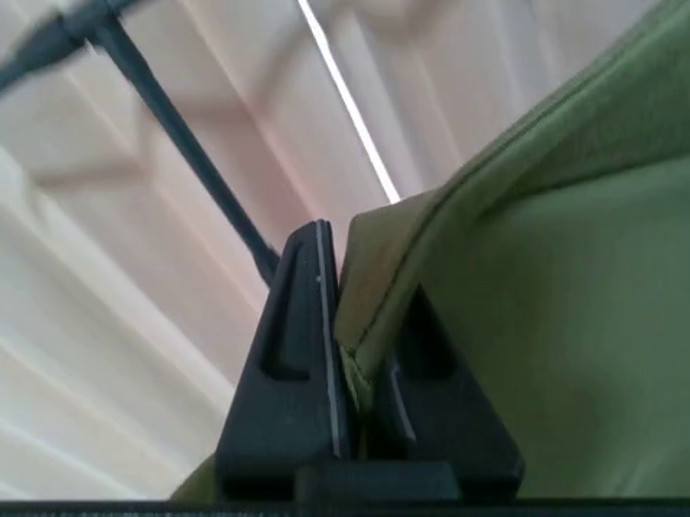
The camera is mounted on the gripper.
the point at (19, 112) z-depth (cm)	50.5
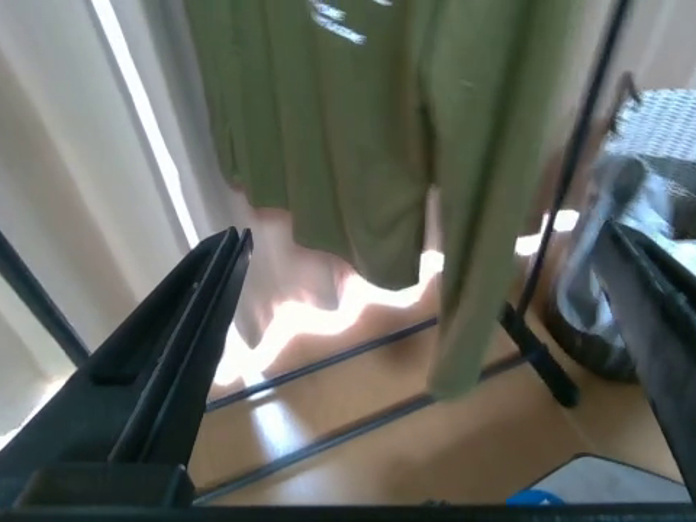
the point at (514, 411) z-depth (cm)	85.8
